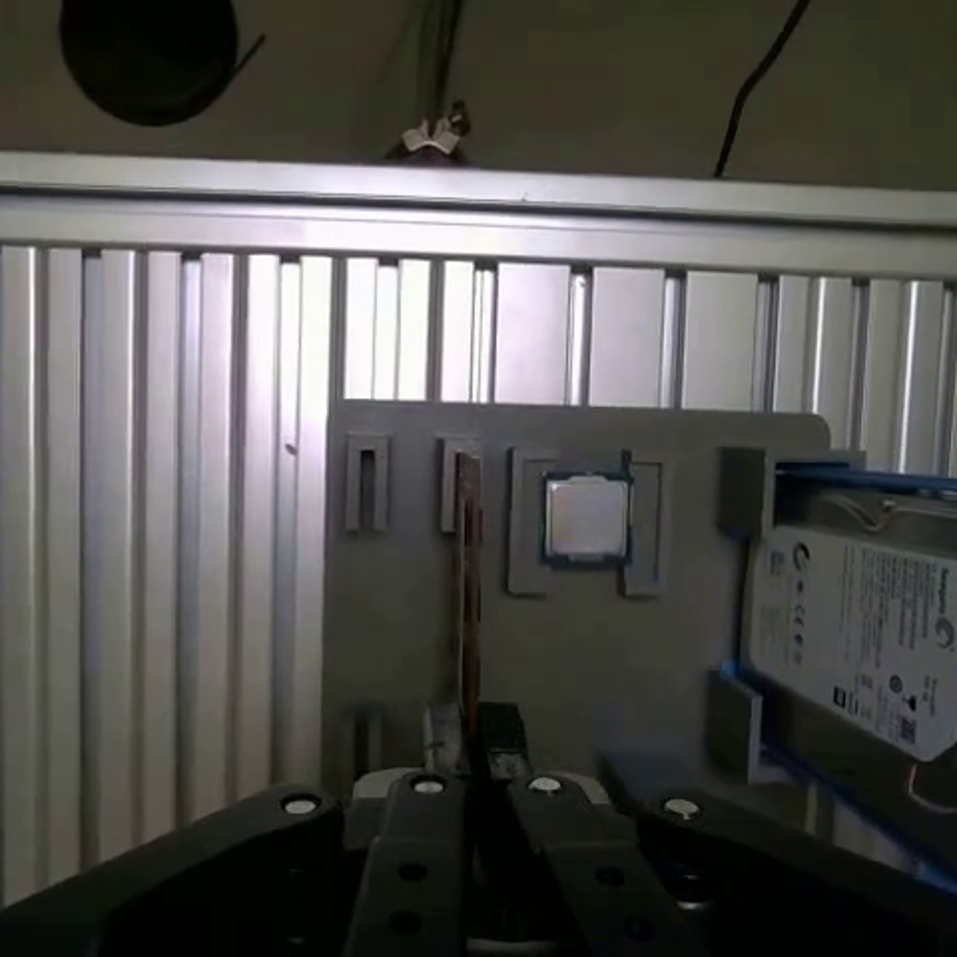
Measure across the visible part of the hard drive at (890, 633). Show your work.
Real size ≈ 10.4 cm
Endpoints: (890, 477), (890, 826)
Apparent size = 826 - 477 = 349 px
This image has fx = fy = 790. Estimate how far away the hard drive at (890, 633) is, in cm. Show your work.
Distance from the camera = focal length · real size / apparent size = 790 · 10.4 / 349 = 23.5 cm
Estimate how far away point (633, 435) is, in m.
0.318
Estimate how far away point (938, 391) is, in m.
0.330
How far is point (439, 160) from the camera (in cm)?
81.9
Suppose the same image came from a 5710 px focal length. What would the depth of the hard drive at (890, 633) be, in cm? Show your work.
Distance from the camera = focal length · real size / apparent size = 5710 · 10.4 / 349 = 170.2 cm
